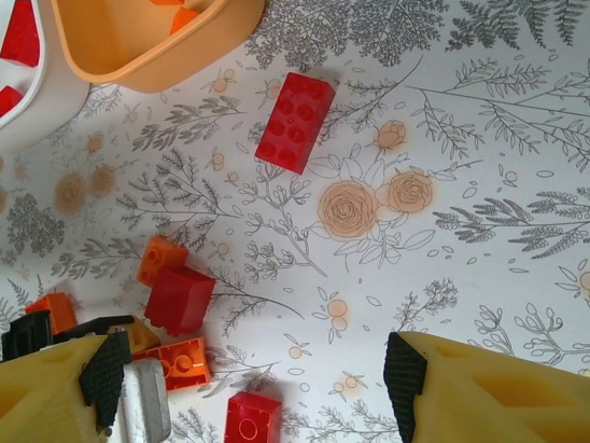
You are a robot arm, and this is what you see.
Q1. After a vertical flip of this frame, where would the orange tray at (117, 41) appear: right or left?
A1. left

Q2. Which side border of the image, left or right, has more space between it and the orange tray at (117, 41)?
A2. right

